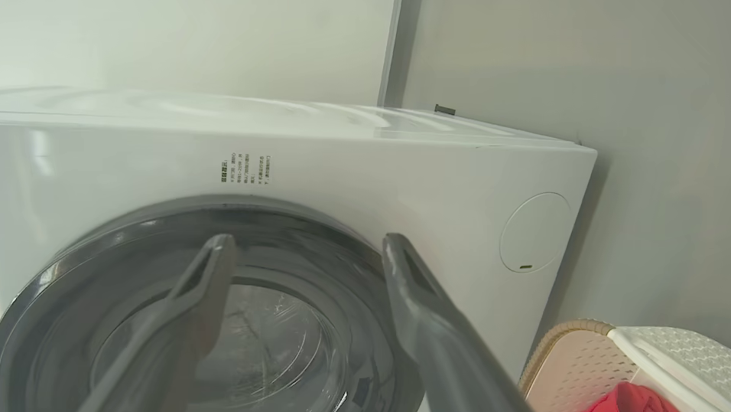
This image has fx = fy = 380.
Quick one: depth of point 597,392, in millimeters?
449 millimeters.
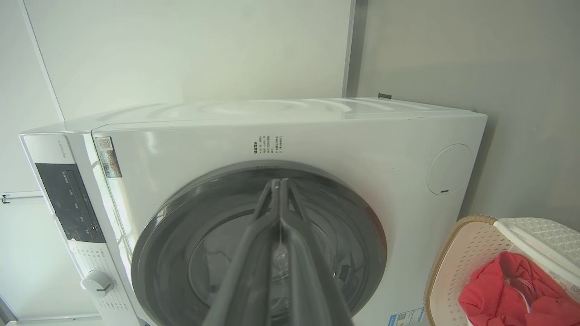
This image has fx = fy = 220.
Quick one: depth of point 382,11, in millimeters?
786 millimeters.
